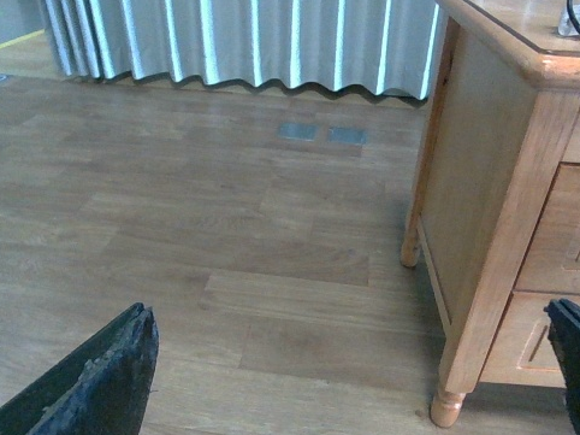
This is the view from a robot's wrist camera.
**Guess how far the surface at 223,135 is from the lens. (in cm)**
Approximately 162.8 centimeters.

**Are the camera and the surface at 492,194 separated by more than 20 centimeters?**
Yes.

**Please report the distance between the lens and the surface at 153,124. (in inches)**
Approximately 67.3 inches.

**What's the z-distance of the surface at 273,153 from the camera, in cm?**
Approximately 150.4 centimeters.

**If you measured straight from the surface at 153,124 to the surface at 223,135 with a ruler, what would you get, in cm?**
Approximately 27.5 centimeters.

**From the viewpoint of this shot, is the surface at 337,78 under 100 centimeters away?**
No.

